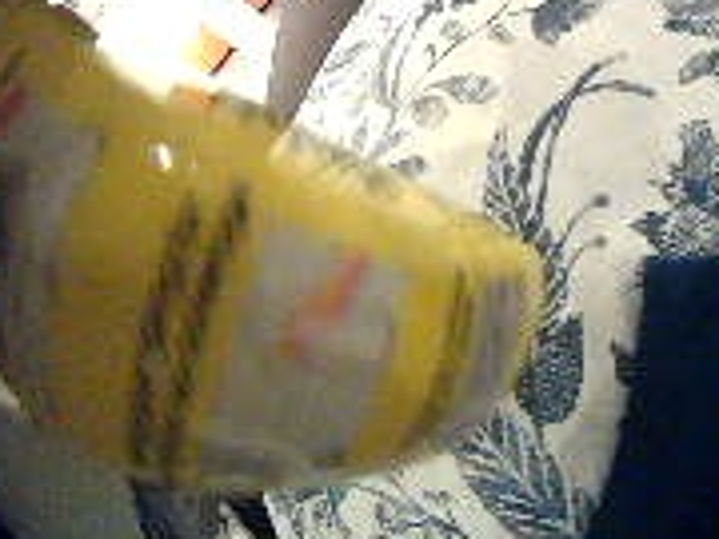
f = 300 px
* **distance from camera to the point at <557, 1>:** 88 mm
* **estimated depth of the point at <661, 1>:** 51 mm
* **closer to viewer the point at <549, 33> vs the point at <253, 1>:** the point at <549, 33>
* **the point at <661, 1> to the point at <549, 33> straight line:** 60 mm
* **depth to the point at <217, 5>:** 3306 mm
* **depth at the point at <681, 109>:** 56 mm
